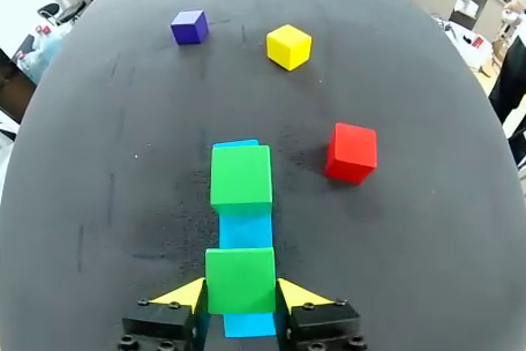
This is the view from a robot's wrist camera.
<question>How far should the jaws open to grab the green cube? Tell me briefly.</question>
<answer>That'd be about 3.0 cm.</answer>
